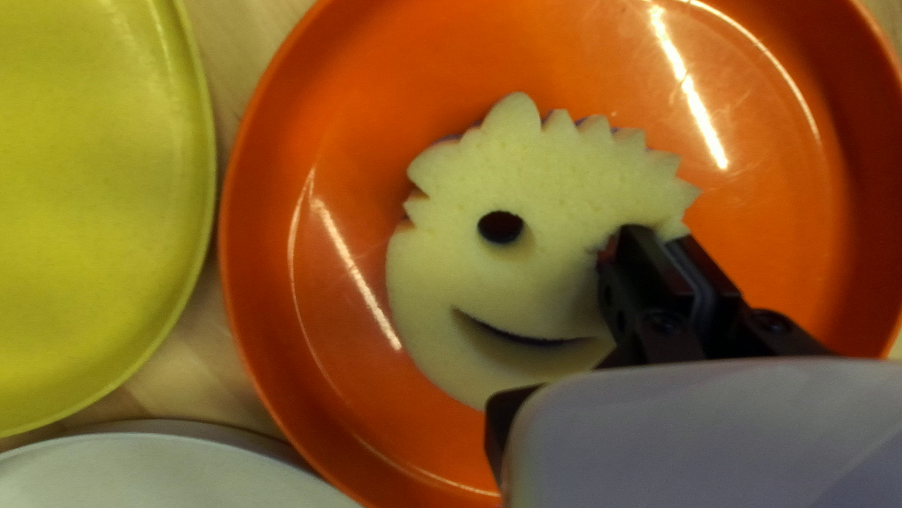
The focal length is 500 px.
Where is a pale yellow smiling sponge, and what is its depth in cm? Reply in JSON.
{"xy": [571, 177], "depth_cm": 14.2}
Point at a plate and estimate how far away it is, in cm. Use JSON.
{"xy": [753, 83], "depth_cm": 17.9}
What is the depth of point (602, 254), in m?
0.150
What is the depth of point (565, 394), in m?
0.076
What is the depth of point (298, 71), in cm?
15.8
